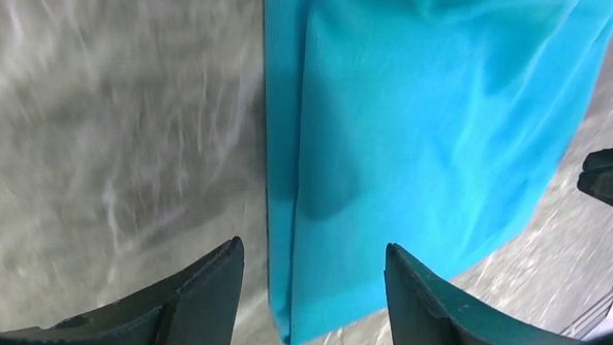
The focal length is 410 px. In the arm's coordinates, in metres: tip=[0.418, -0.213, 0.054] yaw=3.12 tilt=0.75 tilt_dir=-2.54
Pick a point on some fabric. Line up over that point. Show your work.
Fabric: at (432, 75)
Going straight down, the gripper lands at: (265, 212)
Error right in the image ≈ 0.081 m
Error up in the image ≈ 0.052 m
Image right, in the arm's axes = (cos(yaw), sin(yaw)) = (cos(3.12), sin(3.12)) = (-1.000, 0.022)
Image up, in the arm's axes = (-sin(yaw), cos(yaw)) = (-0.022, -1.000)
Move = error right * image right + error up * image up = 0.081 * (-1.000, 0.022) + 0.052 * (-0.022, -1.000) = (-0.082, -0.050) m
Goal = tip + move = (0.418, -0.213) + (-0.082, -0.050) = (0.336, -0.263) m
Length of the move = sqrt((-0.082)^2 + (-0.050)^2) = 0.096 m
Lined up to begin with (within 0.02 m)? 0.096 >= 0.02, so no
